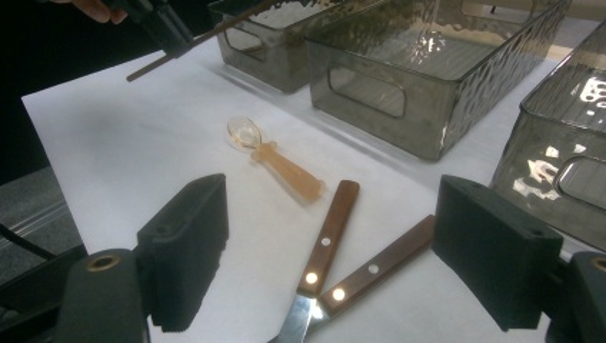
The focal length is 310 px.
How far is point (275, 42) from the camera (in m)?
0.33
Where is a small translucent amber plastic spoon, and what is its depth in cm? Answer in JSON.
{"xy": [245, 132], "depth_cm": 32.3}
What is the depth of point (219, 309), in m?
0.19
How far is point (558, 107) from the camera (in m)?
0.29
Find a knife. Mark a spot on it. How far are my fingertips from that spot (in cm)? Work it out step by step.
Where the fingertips would meet: at (327, 189), depth ≈ 11.2 cm
Knife: at (413, 242), depth ≈ 19.9 cm
Ahead = object depth − fingertip depth = 19.9 − 11.2 = 8.7 cm
Right of the fingertips ≈ 6.3 cm
Down from the fingertips ≈ 3.9 cm
Distance = √(ahead² + right² + down²) = √(8.7² + 6.3² + 3.9²) = 11.4 cm
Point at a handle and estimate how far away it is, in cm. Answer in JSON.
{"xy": [346, 196], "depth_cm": 23.4}
